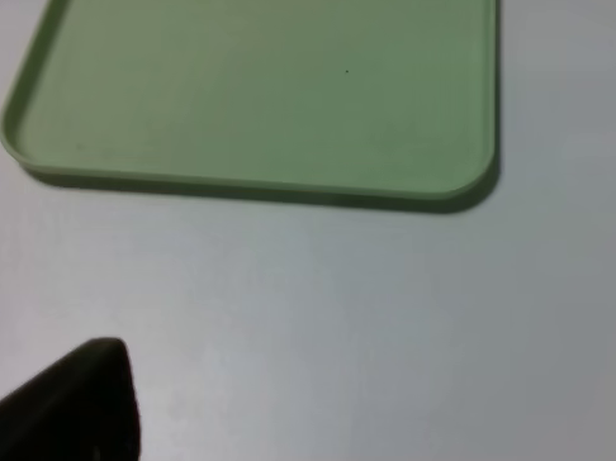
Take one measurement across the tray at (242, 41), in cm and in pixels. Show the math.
Actual size ~ 26.3 cm
Edge pixels: (32, 46), (494, 46)
Size in the image = 494 - 32 = 462 px
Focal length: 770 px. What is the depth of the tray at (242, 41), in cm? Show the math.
Distance = focal length * actual size / size in the image = 770 * 26.3 / 462 = 43.8 cm
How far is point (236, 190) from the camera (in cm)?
40.3
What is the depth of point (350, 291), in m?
0.377
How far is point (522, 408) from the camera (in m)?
0.351
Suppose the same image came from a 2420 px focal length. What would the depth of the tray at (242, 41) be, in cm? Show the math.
Distance = focal length * actual size / size in the image = 2420 * 26.3 / 462 = 137.8 cm
